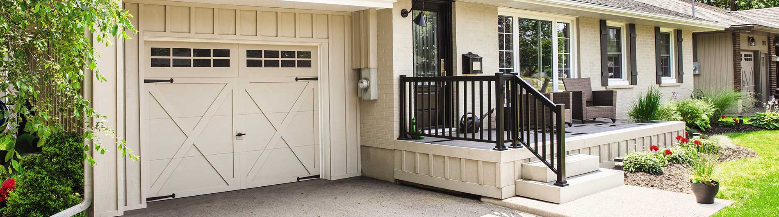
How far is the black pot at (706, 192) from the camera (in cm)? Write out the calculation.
Opposite edges: (690, 187), (719, 187)
True size ≈ 27.9 cm
Apparent size = 719 − 690 = 29 px
Focal length ≈ 570 px
Depth = focal length × true size ÷ apparent size = 570 × 27.9 ÷ 29 = 548.4 cm
